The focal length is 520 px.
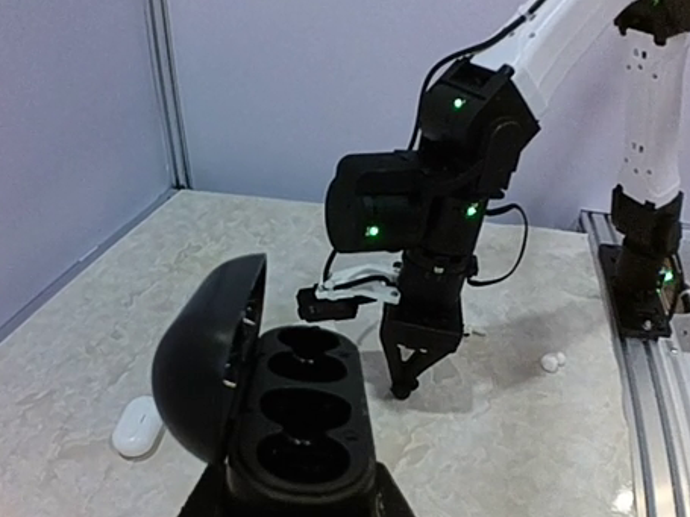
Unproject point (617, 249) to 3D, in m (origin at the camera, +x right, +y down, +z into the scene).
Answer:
(0.399, -0.007, 0.685)

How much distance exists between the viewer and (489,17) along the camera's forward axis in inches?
26.70

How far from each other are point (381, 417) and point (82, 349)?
1.128ft

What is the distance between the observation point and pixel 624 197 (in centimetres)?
53.3

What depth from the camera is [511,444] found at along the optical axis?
43.1cm

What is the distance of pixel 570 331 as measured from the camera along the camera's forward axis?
55.7 centimetres

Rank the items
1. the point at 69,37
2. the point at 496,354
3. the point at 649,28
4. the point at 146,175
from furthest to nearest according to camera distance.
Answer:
the point at 146,175
the point at 69,37
the point at 496,354
the point at 649,28

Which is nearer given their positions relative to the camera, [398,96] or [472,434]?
[472,434]

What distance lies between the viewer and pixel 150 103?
840mm

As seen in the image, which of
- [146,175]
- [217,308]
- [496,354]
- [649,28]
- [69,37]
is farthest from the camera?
[146,175]

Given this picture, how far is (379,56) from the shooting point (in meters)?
0.75

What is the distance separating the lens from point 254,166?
91.7 centimetres

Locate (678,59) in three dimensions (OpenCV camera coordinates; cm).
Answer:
(32.4, -18.0, 39.9)

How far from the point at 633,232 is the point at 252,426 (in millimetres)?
584

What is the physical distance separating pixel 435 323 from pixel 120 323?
0.38m

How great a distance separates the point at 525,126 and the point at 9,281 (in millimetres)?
636

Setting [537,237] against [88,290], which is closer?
[88,290]

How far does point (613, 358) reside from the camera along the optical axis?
51.3 centimetres

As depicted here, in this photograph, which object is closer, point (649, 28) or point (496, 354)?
point (649, 28)

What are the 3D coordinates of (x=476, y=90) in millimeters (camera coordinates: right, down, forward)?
(95, -117, 343)

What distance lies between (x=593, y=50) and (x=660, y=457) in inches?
22.12

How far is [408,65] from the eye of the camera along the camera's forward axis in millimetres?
750

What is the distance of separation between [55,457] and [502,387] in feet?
1.43
